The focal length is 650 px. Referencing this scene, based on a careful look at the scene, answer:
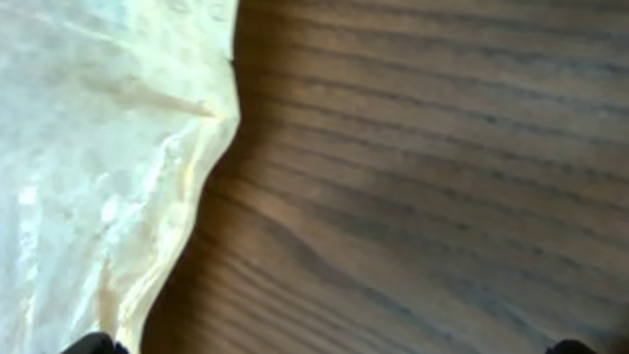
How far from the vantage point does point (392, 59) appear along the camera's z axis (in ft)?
0.536

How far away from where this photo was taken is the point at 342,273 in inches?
7.08

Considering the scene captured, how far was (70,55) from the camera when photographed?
0.179 metres

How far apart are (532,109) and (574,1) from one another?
0.086 ft

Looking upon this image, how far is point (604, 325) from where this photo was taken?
15.0cm

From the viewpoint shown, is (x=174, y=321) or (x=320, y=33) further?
(x=174, y=321)

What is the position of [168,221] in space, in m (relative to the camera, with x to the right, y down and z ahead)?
(-0.037, 0.011, 0.168)

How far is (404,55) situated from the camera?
0.530 feet

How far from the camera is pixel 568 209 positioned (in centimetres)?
14.9

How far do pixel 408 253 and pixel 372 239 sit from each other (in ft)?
0.034

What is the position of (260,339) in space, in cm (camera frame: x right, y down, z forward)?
(-1.5, 4.8, 19.6)

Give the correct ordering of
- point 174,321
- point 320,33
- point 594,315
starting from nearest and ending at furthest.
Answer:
point 594,315
point 320,33
point 174,321

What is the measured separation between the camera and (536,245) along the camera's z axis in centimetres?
15.4

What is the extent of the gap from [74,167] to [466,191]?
0.103 meters

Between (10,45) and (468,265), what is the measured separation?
142 mm

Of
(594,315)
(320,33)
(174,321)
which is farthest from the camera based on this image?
(174,321)

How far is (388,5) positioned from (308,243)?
0.069 meters

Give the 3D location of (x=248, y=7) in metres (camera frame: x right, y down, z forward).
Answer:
(-0.018, -0.048, 0.180)

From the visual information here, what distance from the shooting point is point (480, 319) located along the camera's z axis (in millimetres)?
164

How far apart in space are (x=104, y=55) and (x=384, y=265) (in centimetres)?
9.3

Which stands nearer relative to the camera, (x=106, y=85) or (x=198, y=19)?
(x=198, y=19)

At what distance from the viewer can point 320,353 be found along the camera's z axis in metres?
0.187

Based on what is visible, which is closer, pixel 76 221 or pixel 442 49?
pixel 442 49
